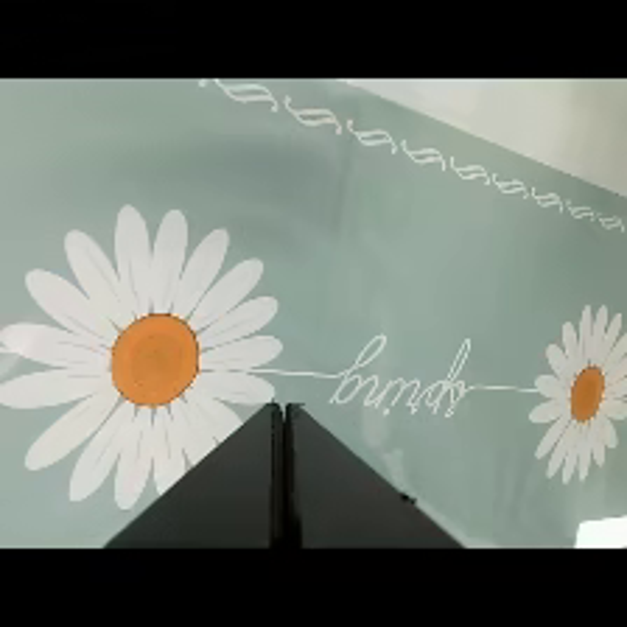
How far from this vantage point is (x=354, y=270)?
317 millimetres

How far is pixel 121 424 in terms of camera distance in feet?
0.858

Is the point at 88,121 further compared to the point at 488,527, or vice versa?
the point at 488,527

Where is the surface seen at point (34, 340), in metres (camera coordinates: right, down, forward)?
(-0.091, 0.006, 0.238)

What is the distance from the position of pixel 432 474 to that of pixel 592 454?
0.512 feet

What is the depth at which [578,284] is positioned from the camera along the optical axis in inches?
16.58

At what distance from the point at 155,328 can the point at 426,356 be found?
0.506 feet

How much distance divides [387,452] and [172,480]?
122 mm

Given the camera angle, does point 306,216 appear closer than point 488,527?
Yes

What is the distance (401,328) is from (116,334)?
0.488ft

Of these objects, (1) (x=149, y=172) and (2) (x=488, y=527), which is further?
(2) (x=488, y=527)

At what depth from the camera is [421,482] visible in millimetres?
368

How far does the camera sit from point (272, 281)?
0.957 ft

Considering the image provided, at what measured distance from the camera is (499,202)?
1.207ft

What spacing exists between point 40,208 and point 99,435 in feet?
0.286

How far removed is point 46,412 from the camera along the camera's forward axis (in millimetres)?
244

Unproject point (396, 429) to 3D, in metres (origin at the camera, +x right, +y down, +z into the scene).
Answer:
(0.054, 0.055, 0.350)

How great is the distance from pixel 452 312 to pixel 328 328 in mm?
83

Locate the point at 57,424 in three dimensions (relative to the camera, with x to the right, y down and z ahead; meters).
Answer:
(-0.086, 0.037, 0.247)

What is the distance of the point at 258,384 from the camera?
0.972 feet

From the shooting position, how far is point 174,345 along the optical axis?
0.269 metres
